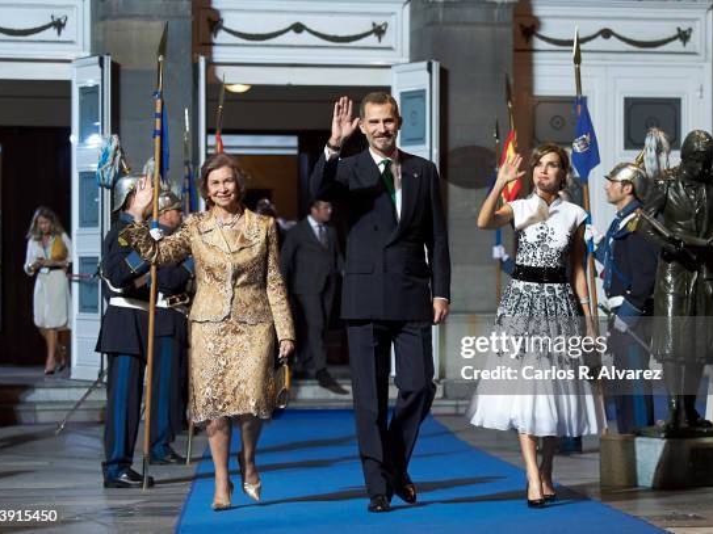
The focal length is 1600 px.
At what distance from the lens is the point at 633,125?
15.6 meters

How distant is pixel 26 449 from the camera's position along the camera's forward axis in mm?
11752

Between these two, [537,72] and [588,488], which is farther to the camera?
[537,72]

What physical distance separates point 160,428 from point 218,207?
313 cm

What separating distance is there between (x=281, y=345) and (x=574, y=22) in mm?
8442

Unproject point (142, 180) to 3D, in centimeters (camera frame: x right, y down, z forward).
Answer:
(-121, -49, 904)

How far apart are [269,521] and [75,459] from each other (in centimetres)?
371

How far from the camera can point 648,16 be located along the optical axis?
15.6m

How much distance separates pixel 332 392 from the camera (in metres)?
14.9

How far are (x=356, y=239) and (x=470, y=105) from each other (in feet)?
23.4

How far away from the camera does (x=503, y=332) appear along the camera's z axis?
8.27 metres

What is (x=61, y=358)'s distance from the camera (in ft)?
54.9

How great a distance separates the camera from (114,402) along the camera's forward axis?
9.26m

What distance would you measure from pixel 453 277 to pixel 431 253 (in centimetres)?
685

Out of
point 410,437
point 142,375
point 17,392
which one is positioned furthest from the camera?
point 17,392

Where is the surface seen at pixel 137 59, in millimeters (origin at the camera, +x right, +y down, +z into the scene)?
(-1986, -1880, 14537)

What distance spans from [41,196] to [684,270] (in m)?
10.8

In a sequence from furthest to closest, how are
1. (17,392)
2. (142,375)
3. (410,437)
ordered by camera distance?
(17,392), (142,375), (410,437)

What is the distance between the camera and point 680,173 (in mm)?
9333

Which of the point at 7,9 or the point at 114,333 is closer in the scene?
the point at 114,333

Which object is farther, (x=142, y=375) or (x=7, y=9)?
(x=7, y=9)

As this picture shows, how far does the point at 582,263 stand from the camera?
836 cm

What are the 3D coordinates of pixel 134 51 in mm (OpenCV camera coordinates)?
(-2010, -1951, 14537)
